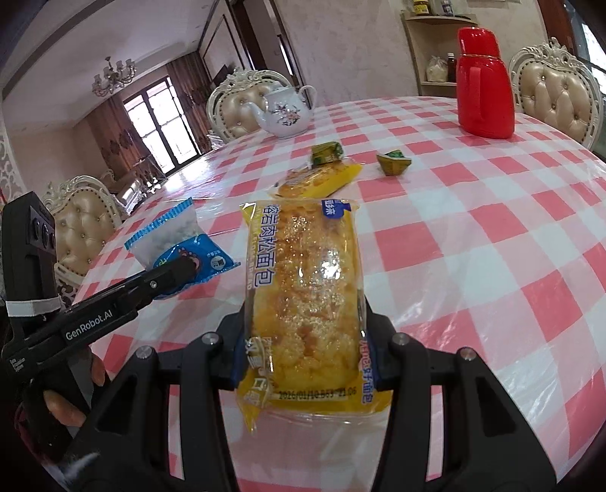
Depth to the yellow bread pack near (305, 288), please.
=> Somewhere near 9.4 centimeters.
Estimate depth: point (245, 387).
=> Estimated at 7.4 centimeters.
Distance between the yellow bread pack near (305, 288) and point (452, 252) please
=> Best guess: 15.4 centimeters.
Give me the range from the camera to point (108, 226).
=> 85.9 centimeters or so.
Which of point (452, 252) or point (377, 43) is the shorter distance from the camera?
=> Point (452, 252) is closer to the camera.
From the camera's point of view, which is nearer: point (273, 368) or point (485, 194)?
=> Point (273, 368) is nearer the lens.
Need depth of point (336, 229) from the camera.
=> Estimated at 10.9 centimeters.
